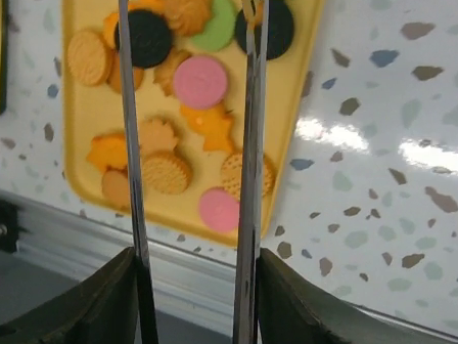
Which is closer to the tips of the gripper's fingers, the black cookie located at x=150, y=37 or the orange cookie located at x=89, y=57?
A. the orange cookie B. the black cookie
B
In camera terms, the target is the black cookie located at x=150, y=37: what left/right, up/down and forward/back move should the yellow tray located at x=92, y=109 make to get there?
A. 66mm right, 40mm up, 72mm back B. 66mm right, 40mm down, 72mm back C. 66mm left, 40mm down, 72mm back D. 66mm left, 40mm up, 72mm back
A
